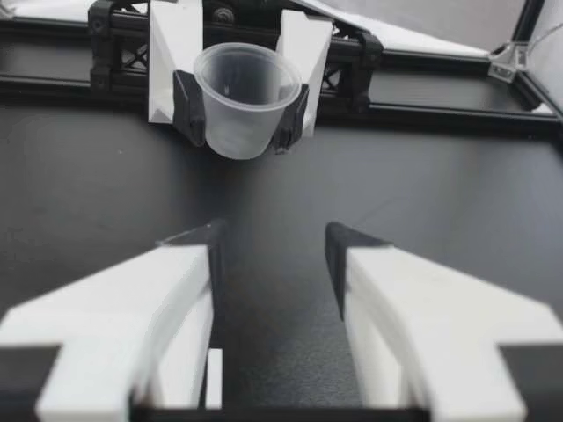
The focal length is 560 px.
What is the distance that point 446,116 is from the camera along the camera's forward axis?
576 millimetres

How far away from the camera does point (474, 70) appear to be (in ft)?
2.226

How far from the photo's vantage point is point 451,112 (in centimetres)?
57.5

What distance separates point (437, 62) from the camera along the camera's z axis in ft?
2.193

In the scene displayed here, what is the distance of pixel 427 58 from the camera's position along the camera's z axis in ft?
2.182
